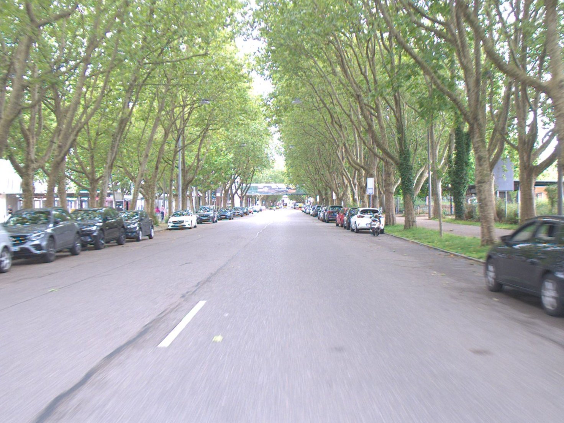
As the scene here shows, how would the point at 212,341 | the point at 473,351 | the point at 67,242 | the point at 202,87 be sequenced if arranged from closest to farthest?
the point at 473,351, the point at 212,341, the point at 67,242, the point at 202,87

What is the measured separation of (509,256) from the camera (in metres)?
10.8

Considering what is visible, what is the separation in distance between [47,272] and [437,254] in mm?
12371

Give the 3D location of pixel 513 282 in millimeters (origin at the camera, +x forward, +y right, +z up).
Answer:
(10785, 4084, -1194)

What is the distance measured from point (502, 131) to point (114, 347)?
132ft

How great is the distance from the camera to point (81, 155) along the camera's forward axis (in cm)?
6634

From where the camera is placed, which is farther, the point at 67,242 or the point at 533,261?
the point at 67,242

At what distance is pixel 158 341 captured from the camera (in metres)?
6.96

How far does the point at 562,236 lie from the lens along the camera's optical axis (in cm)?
937

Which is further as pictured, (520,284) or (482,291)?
(482,291)

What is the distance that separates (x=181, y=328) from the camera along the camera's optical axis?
25.5 feet

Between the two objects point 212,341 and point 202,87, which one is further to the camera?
point 202,87

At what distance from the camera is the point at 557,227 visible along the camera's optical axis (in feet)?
30.5

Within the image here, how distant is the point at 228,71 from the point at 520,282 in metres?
35.9

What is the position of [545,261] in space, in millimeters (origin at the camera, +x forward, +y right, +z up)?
(9465, 4083, -733)

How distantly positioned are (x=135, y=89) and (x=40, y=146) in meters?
16.9

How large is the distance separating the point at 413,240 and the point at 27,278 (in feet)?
60.5

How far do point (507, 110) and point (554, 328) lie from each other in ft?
158

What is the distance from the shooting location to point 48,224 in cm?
1955

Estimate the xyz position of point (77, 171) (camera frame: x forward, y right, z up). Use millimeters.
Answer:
(62326, -20347, 3854)

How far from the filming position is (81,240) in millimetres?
22079

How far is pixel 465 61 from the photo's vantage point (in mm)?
22308

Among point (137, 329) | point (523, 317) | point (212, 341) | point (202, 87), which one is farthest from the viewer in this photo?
point (202, 87)
